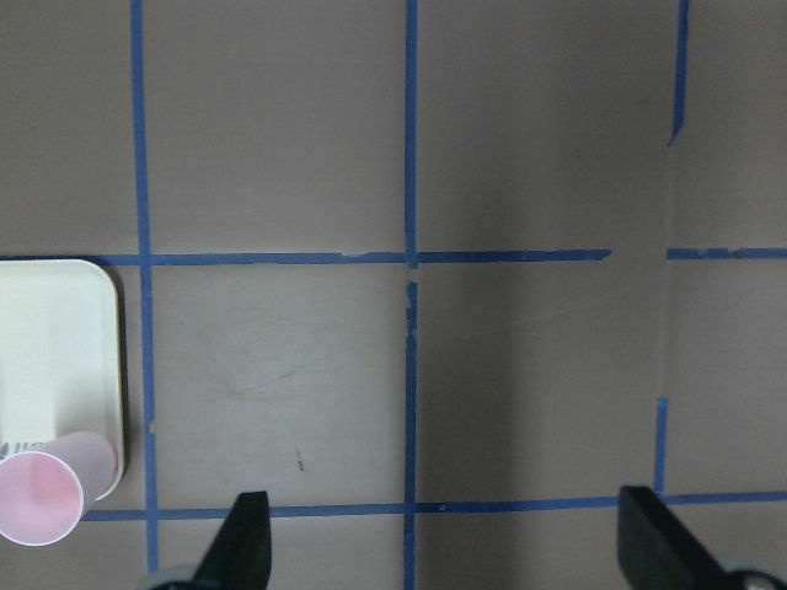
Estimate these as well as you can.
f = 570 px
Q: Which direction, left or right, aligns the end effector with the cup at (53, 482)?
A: left
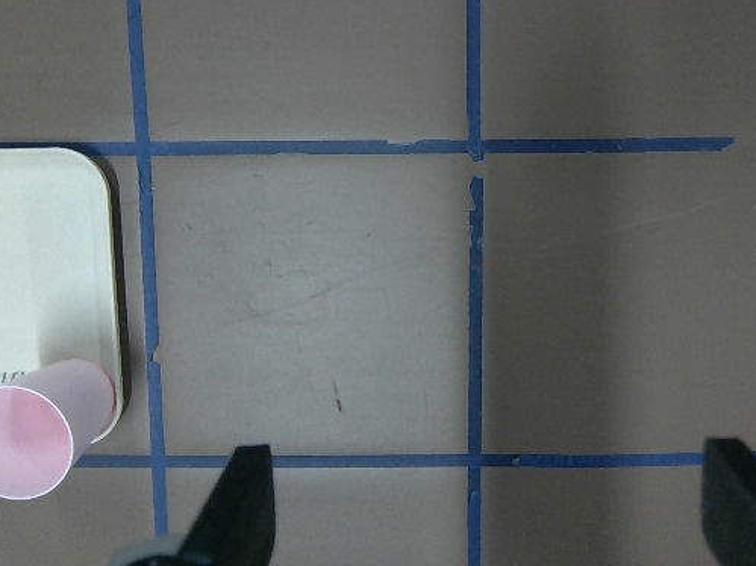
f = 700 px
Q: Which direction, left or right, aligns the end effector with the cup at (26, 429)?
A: left
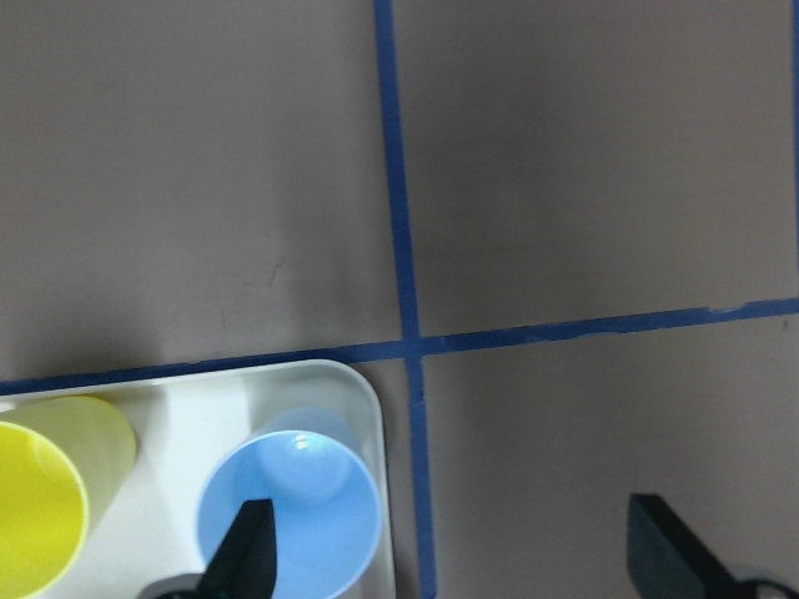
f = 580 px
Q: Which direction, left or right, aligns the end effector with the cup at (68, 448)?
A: left
